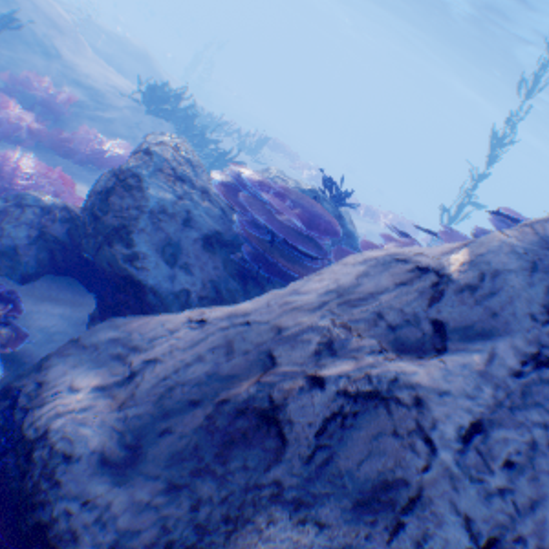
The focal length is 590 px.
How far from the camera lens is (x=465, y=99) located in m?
60.1

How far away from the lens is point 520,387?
3.36 metres

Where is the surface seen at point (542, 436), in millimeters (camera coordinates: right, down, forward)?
(1450, 844, 3193)

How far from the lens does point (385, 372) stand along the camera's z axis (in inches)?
134

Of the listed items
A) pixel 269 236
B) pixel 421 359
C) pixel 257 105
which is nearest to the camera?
pixel 421 359

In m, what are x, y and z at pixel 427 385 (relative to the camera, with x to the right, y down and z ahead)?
(0.86, 0.58, 3.29)

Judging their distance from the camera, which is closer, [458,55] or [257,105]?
[458,55]

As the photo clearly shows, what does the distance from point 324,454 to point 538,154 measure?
7064cm

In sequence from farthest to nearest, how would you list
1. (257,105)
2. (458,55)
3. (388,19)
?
(257,105) → (388,19) → (458,55)

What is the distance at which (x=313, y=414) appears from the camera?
348cm

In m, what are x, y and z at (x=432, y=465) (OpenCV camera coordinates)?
(0.81, 0.93, 3.07)

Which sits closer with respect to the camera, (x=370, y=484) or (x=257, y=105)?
(x=370, y=484)

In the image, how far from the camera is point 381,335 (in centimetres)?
386

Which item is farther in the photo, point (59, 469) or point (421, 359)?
point (59, 469)

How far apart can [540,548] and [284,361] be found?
170 centimetres

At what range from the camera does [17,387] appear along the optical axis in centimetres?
457

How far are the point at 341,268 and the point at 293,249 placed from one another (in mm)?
1648

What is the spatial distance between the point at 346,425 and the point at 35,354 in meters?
3.03

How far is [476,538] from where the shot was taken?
291cm

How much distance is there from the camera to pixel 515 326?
11.7 feet

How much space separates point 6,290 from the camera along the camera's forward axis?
18.0 feet

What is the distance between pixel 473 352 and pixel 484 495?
77 cm

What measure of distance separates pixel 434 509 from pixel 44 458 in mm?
2349
